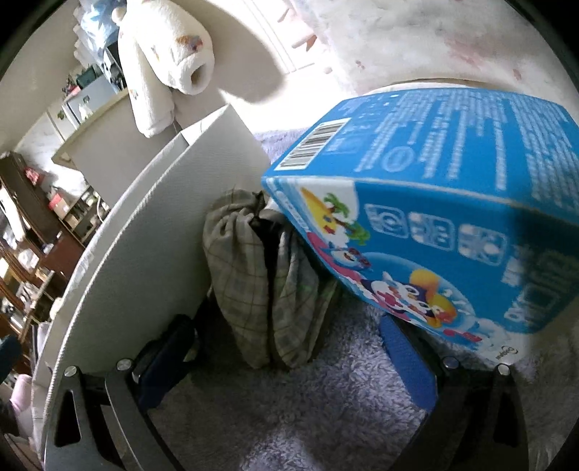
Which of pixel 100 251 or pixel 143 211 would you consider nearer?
pixel 143 211

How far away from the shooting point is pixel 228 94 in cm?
35.8

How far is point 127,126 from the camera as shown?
459 mm

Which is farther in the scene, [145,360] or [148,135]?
[148,135]

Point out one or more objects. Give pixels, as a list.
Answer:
- blue box [435,225]
- bin wall [144,254]
- plaid cloth pouch [253,276]

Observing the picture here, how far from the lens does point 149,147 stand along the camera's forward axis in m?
0.521

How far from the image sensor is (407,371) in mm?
64

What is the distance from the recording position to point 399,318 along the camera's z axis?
0.084m

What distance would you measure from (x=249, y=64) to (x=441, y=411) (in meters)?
0.412

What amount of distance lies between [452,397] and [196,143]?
0.143 meters

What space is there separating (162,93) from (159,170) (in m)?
0.327

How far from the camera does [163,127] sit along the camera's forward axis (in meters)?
0.389

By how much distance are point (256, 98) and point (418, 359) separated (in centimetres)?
40.3

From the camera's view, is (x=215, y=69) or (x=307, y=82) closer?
(x=307, y=82)

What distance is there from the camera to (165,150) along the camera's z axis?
171mm

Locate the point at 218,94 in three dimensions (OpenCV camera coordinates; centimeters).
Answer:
(-14.0, -28.8, 37.1)

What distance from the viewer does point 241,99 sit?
0.354 m

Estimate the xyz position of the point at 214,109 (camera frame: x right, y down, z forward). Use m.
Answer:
(-0.162, -0.281, 0.417)
